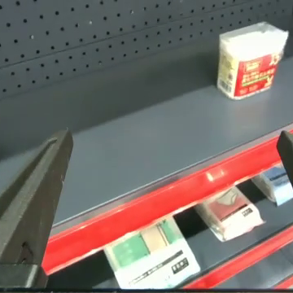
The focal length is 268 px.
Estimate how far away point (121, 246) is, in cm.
61.0
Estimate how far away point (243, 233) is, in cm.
67.9
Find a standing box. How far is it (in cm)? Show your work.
Location: (251, 60)
Opposite edges: (251, 95), (254, 24)
Size in pixels = sqrt((254 - 251)^2 + (95 - 24)^2) = 71 px
True size: about 9.4 cm
Depth = focal length * true size / size in pixels = 268 * 9.4 / 71 = 35.5 cm
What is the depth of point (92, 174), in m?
0.33
